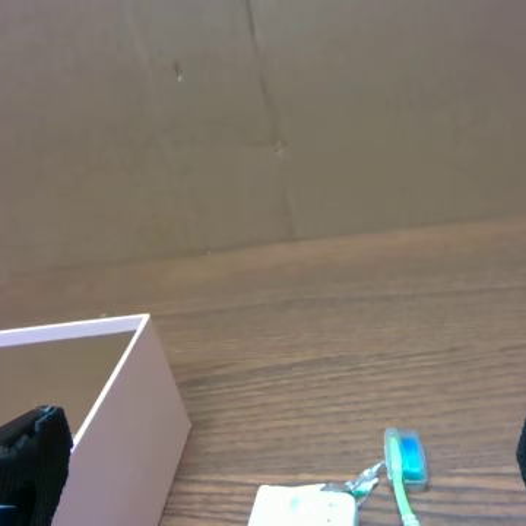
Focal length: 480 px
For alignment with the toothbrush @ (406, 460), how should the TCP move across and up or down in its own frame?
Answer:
71 mm right and 158 mm down.
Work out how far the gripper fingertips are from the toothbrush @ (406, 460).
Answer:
~222 mm.
